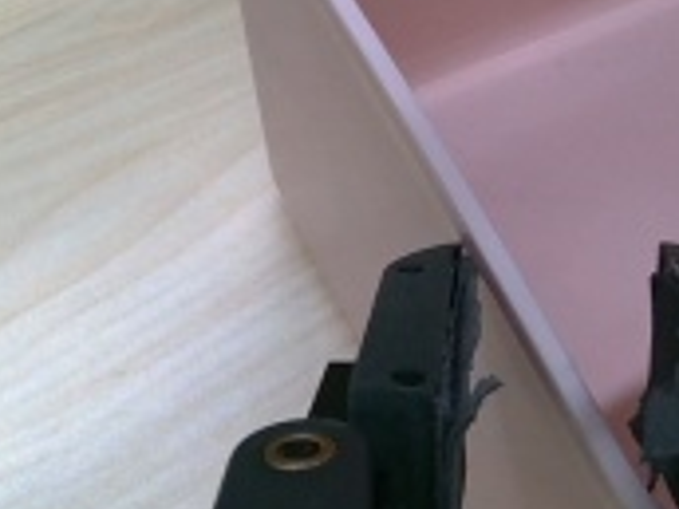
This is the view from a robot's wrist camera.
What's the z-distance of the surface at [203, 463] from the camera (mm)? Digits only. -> 214
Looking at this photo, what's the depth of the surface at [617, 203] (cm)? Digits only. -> 23.9
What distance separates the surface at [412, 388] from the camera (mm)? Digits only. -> 75
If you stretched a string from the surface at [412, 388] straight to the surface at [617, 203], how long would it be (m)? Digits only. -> 0.182
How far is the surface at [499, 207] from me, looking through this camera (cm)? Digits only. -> 23.9
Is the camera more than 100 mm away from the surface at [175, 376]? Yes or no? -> Yes.
